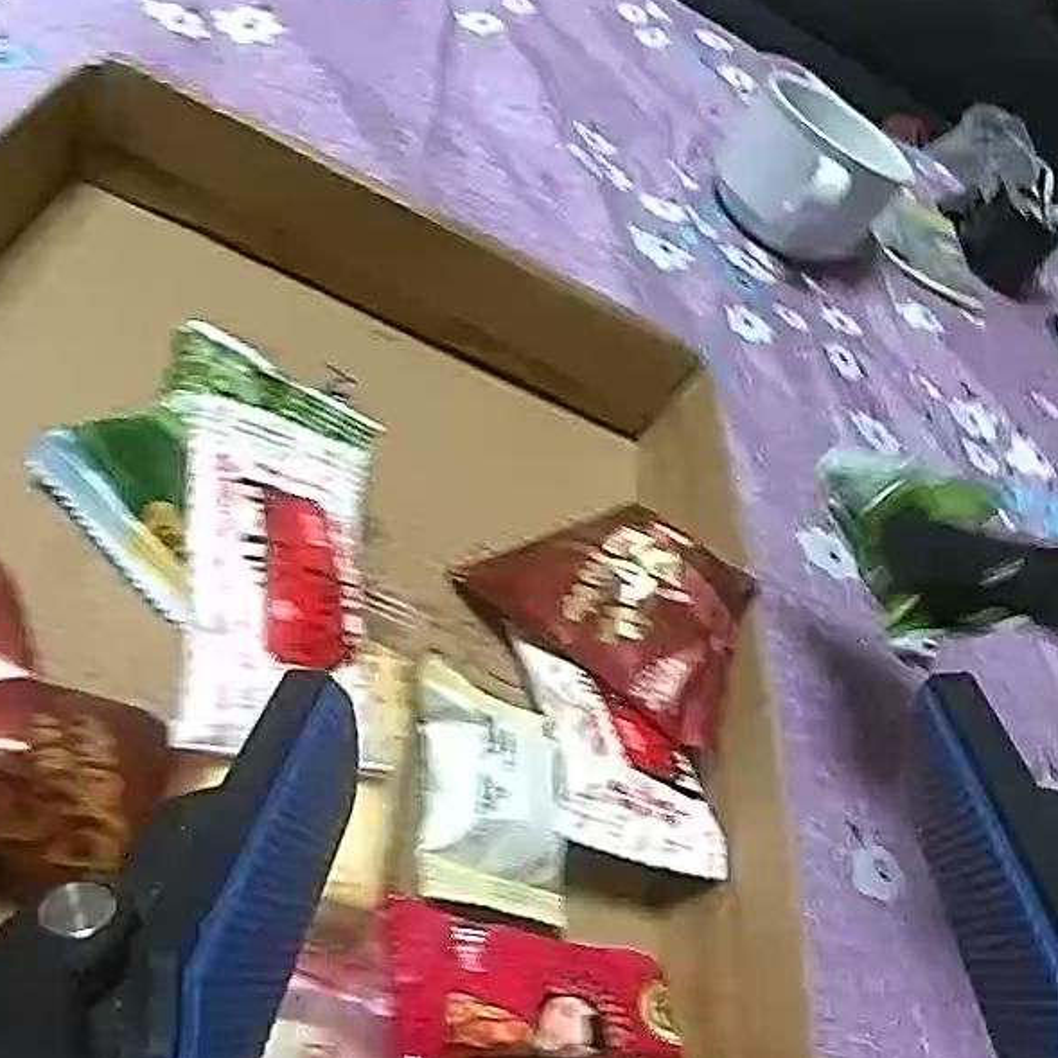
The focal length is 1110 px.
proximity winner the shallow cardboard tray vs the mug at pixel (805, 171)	the shallow cardboard tray
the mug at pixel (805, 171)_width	80 millimetres
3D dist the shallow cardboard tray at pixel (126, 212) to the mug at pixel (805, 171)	303 millimetres
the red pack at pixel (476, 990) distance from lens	166 millimetres
